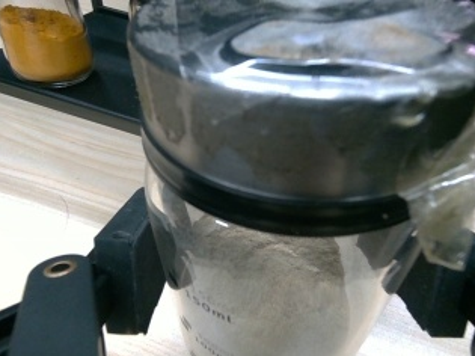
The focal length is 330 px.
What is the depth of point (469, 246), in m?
0.069
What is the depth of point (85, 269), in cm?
6.4
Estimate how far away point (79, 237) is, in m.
0.188
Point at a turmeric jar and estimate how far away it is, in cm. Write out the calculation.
Pixel: (41, 24)
Edge pixels: (5, 49), (84, 29)
Size in the image = √((84 − 5)² + (49 − 29)²) = 81 px
Real size ≈ 6.0 cm
Depth = focal length × real size / size in the image = 330 × 6.0 / 81 = 24.4 cm
